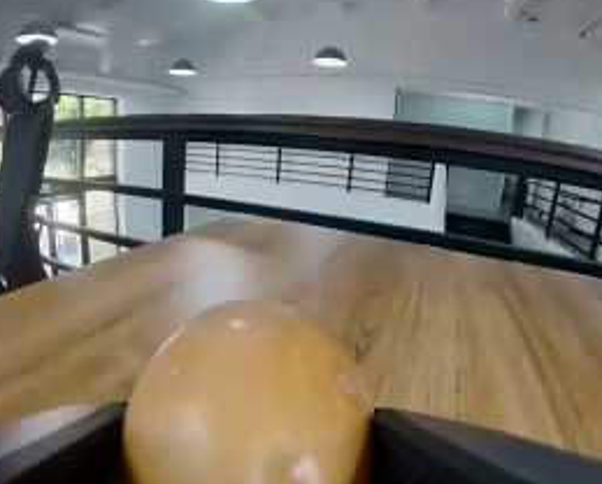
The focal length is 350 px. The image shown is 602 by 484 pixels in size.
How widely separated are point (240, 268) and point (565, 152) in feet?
2.192

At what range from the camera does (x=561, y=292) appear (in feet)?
1.646

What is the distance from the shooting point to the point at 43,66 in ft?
2.203

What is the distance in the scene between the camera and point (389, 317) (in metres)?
0.374

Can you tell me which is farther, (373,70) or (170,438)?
(373,70)

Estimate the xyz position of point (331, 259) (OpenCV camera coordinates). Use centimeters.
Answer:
(4.7, 2.7, 53.9)

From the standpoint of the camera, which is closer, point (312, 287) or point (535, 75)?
point (312, 287)

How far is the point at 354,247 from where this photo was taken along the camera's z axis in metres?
0.613

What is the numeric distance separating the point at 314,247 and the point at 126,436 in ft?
1.719

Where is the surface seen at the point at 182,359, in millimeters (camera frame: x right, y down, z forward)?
(-29, 30, 82)

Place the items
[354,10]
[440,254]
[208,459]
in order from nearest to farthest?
[208,459] → [440,254] → [354,10]

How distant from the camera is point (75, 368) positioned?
22.4 cm

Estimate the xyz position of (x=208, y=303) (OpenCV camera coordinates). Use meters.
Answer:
(-0.097, 0.066, 0.357)

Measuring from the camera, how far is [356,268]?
0.515 meters

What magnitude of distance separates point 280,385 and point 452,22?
640.7 centimetres

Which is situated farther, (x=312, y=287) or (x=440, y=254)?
(x=440, y=254)

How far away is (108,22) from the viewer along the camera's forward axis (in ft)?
14.660

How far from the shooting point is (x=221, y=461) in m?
0.063

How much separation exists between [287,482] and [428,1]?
6562mm

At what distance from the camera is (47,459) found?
4.6 cm

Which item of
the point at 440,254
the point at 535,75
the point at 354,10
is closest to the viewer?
the point at 440,254

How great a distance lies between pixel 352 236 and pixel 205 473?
0.640 meters

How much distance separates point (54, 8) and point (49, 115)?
227.17 inches
